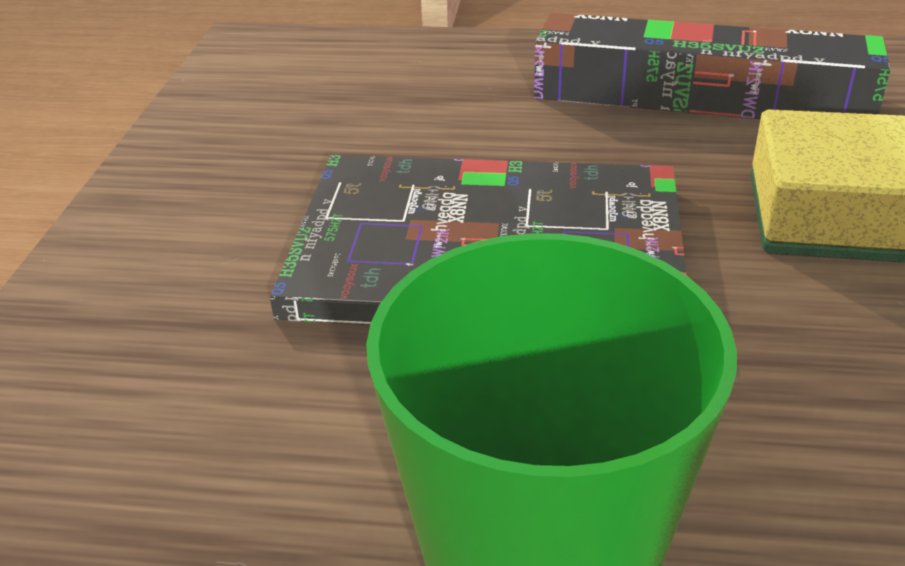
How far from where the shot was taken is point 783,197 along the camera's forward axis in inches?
16.97

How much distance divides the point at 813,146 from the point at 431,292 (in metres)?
0.263

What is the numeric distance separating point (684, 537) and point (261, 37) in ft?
1.576

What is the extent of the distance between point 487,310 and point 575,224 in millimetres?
178

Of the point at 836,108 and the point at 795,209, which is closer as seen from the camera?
the point at 795,209

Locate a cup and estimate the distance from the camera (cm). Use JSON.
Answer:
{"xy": [549, 395], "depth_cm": 30.3}

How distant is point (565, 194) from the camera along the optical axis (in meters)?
0.474

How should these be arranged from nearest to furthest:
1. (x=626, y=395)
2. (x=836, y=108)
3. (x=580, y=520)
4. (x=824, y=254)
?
(x=580, y=520), (x=626, y=395), (x=824, y=254), (x=836, y=108)

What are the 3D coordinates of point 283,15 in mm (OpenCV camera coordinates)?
(-517, -818, 2943)

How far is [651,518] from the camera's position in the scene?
0.228 m

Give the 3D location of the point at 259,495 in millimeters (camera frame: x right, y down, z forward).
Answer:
(-69, 76, 344)

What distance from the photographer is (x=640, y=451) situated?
0.291 m

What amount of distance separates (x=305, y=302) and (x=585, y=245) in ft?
0.573

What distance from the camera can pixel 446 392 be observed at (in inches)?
11.35

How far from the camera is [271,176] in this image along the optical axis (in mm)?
521

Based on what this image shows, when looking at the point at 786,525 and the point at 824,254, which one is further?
the point at 824,254

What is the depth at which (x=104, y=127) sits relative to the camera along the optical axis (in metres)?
2.397

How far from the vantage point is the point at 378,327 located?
24.7 centimetres
